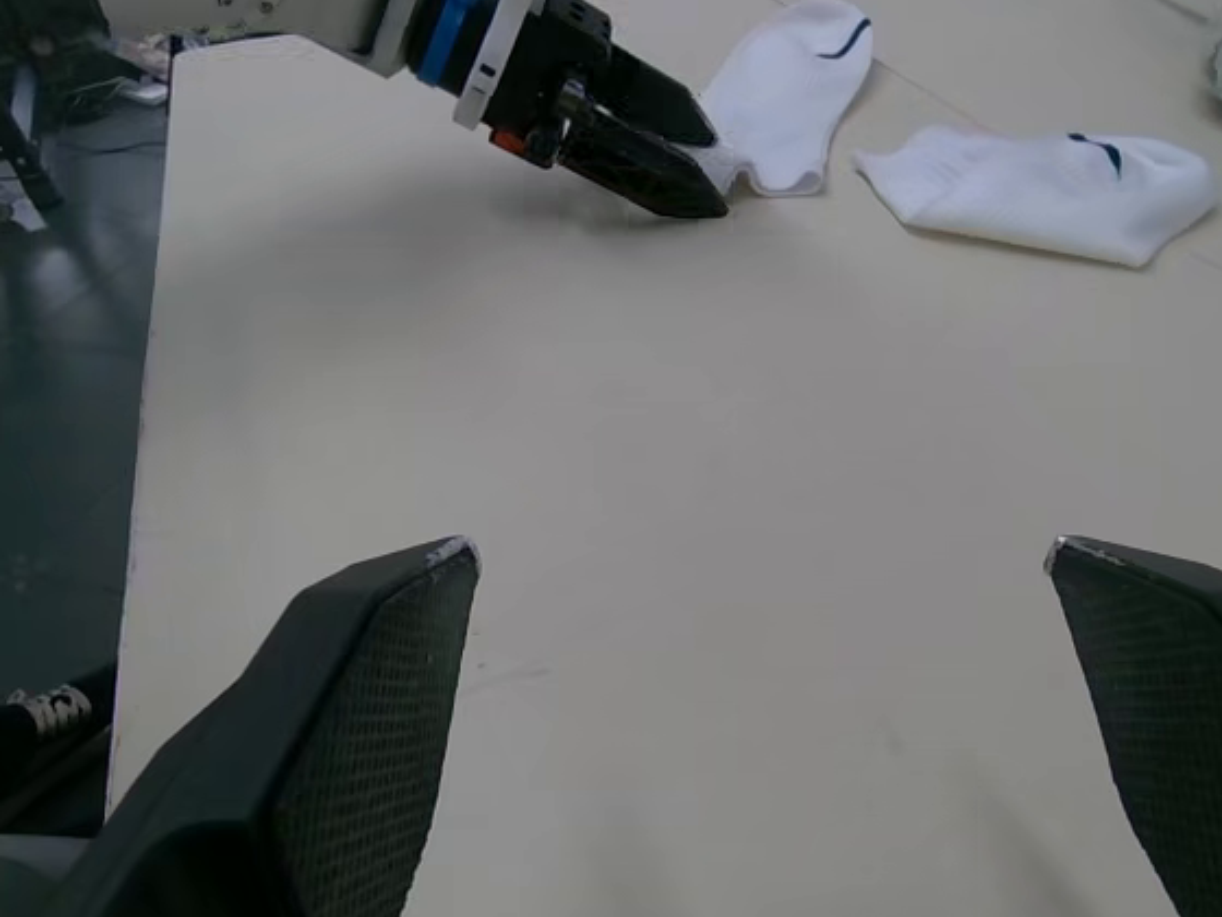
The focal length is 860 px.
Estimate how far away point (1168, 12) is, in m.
0.539
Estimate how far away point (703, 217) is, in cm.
36.4
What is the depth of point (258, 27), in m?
0.300
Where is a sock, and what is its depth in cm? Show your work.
Location: (1107, 197)
Edge pixels: (883, 155), (1203, 214)
Apparent span = √((1203 − 883)² + (214 − 155)²) = 325 px
True span ≈ 13.8 cm
Distance = focal length × true span / apparent span = 860 × 13.8 / 325 = 36.5 cm
